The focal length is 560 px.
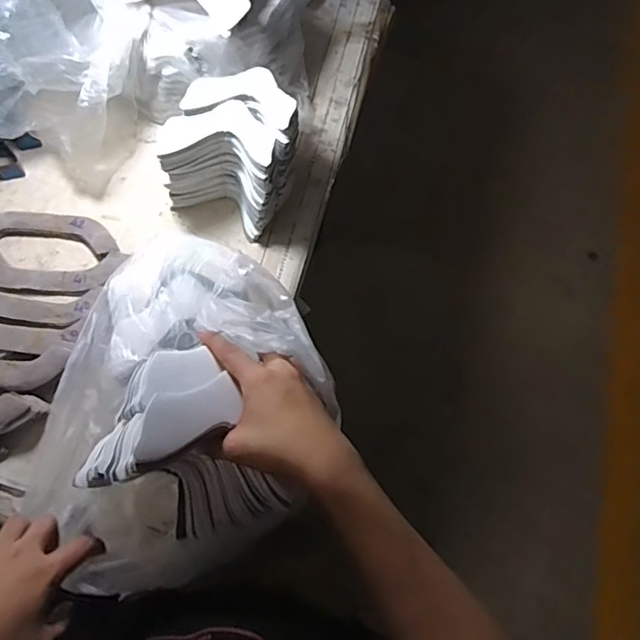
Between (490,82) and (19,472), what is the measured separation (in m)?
1.522

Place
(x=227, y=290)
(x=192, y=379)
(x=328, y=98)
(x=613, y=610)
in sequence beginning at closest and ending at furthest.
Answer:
(x=192, y=379) → (x=227, y=290) → (x=328, y=98) → (x=613, y=610)

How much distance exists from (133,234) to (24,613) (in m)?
0.517

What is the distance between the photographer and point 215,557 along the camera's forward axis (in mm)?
503

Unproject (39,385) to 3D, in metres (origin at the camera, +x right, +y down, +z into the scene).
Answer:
(-0.353, 0.082, 0.684)

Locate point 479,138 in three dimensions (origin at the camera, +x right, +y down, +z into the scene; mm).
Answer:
(448, -516, 1610)

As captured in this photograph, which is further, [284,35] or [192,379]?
[284,35]

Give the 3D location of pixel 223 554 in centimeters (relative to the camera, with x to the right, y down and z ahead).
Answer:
(-8.6, 20.5, 50.2)

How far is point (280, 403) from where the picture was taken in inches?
18.01

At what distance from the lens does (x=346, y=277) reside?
172.6cm

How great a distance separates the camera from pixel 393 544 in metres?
0.416

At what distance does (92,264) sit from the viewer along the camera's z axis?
2.519ft

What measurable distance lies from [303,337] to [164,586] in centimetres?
25.4

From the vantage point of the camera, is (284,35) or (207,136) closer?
(207,136)

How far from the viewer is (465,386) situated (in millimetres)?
1632

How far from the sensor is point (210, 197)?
821mm

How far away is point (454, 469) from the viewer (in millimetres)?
1619

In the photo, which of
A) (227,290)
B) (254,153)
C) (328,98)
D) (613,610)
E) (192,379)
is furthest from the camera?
(613,610)

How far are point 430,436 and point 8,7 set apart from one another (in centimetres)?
140.9

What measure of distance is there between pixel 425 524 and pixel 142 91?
1311mm

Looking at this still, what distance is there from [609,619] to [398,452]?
0.696 m

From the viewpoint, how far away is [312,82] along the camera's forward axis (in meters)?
0.939

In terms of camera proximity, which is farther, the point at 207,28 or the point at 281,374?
the point at 207,28
